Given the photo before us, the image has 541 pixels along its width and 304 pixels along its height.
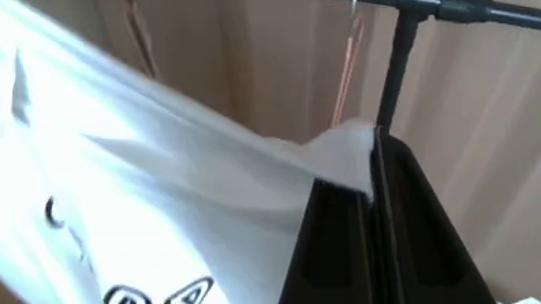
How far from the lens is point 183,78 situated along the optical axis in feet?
2.964

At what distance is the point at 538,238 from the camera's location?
1051mm

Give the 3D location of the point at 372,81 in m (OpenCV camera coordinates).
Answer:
(0.189, -0.130, 0.809)

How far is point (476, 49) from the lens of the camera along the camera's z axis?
72.1 cm

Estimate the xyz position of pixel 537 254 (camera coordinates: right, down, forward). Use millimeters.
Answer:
(718, 274, 1104)

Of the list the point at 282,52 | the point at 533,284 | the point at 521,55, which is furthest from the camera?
the point at 533,284

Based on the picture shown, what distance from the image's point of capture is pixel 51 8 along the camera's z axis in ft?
2.775

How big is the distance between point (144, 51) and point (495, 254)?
997mm

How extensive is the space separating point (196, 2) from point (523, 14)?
1.780 feet

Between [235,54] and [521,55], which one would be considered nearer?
[521,55]

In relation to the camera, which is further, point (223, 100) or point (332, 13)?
point (223, 100)

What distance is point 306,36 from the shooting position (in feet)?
2.599

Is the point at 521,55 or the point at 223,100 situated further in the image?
the point at 223,100

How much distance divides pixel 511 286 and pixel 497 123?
71.3 centimetres

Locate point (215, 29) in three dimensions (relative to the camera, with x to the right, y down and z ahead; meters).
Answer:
(-0.094, -0.217, 0.822)

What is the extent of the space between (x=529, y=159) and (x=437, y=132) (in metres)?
0.200

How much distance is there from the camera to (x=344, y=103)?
85.3 cm

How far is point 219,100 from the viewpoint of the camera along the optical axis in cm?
96.2

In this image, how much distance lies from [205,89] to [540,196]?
0.770 m

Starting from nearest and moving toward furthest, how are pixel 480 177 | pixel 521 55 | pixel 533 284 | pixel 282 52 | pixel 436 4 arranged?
pixel 436 4 < pixel 521 55 < pixel 282 52 < pixel 480 177 < pixel 533 284

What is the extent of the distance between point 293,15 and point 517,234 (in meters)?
0.786

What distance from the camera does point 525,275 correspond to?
1.206 metres

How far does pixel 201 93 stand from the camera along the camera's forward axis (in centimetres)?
94.4
